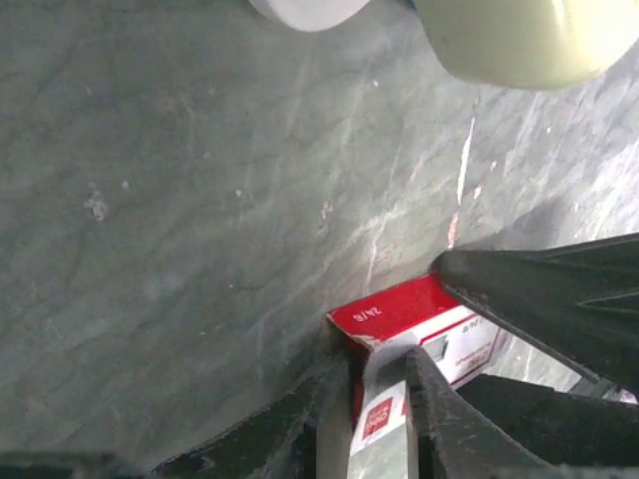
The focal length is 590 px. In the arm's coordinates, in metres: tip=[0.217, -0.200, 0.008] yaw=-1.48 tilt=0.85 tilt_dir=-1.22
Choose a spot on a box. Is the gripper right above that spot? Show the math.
Box: at (408, 316)
Spot straight below the gripper: (377, 355)
Error right in the picture ≈ 0.010 m
Error up in the picture ≈ 0.008 m
Picture right, in the arm's axes = (cos(yaw), sin(yaw)) = (cos(-1.48), sin(-1.48)) = (0.091, -0.996)
Picture up, in the arm's axes = (-sin(yaw), cos(yaw)) = (0.996, 0.091)
Move = error right × picture right + error up × picture up = 0.010 × (0.091, -0.996) + 0.008 × (0.996, 0.091) = (0.009, -0.009) m
Target = tip + move = (0.217, -0.200) + (0.009, -0.009) = (0.226, -0.209) m
Distance to move = √(0.009² + (-0.009)²) = 0.013 m
Lined up (within 0.02 m)? 0.013 < 0.02, so yes
